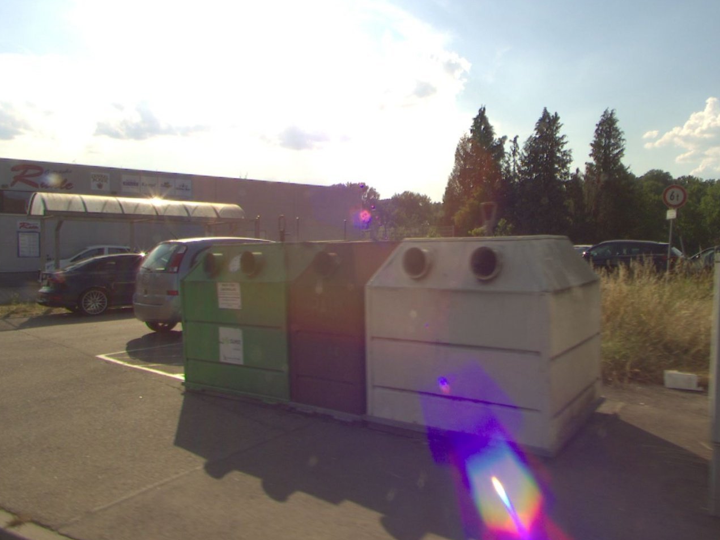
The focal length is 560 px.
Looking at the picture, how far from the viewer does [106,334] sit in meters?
9.94

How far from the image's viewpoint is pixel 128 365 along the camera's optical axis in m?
7.20

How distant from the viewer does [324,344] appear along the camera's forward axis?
185 inches

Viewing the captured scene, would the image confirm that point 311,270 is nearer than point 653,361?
Yes

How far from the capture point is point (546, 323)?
3.56m

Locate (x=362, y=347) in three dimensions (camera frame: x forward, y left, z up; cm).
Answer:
(447, -3, -60)

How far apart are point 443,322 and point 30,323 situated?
11234 millimetres

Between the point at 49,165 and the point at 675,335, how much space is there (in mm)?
23316

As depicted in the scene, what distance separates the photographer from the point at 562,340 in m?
3.77

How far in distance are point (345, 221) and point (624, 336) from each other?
2518 cm

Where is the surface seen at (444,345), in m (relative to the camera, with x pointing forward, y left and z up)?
(4.04, -0.62, -0.53)

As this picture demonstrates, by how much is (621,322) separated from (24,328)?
1085cm

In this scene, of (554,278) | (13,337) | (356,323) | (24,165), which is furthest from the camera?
(24,165)

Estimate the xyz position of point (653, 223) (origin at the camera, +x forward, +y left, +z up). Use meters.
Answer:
(38.35, -20.95, 3.18)

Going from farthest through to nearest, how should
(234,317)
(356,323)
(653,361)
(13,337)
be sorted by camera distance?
(13,337)
(653,361)
(234,317)
(356,323)

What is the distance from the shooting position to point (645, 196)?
1652 inches

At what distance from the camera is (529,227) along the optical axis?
1458 inches

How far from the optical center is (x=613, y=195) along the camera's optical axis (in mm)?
39513

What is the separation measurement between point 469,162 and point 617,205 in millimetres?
11487

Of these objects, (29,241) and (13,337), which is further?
(29,241)

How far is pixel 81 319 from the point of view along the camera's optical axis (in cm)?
1282

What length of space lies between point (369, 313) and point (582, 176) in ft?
126

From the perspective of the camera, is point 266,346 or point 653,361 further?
point 653,361
